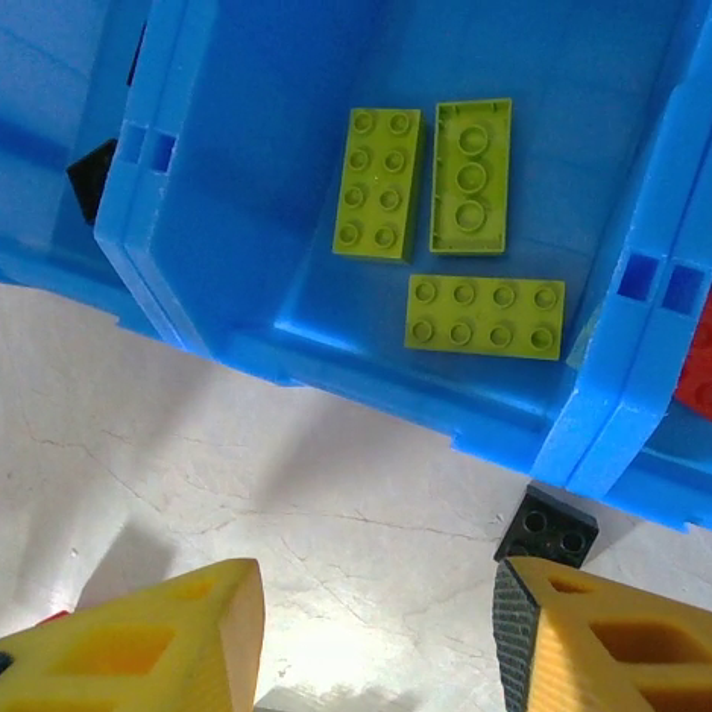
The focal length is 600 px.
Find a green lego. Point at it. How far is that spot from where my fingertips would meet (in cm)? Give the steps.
Where the fingertips would meet: at (380, 591), depth ≈ 9.3 cm
Green lego: at (504, 318), depth ≈ 24.2 cm
Forward = object depth - fingertip depth = 24.2 - 9.3 = 14.9 cm
Right of the fingertips ≈ 5.3 cm
Down from the fingertips ≈ -5.5 cm
Total distance = √(forward² + right² + down²) = √(14.9² + 5.3² + (-5.5)²) = 16.7 cm
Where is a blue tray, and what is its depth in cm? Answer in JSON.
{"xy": [214, 226], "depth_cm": 21.0}
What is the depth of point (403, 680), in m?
0.280
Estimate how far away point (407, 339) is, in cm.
25.4
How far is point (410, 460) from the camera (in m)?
0.277
